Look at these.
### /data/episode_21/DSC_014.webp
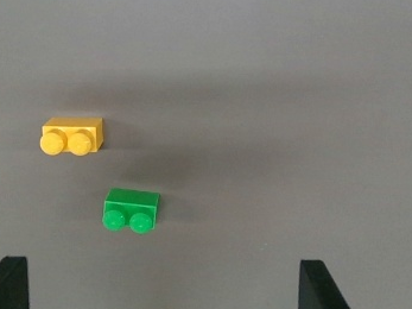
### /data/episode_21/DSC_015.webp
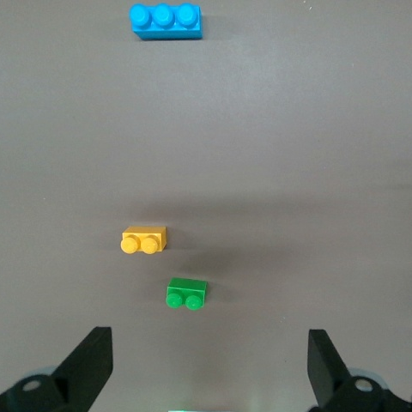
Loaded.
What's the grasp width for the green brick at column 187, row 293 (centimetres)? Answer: Roughly 6.3 centimeters.
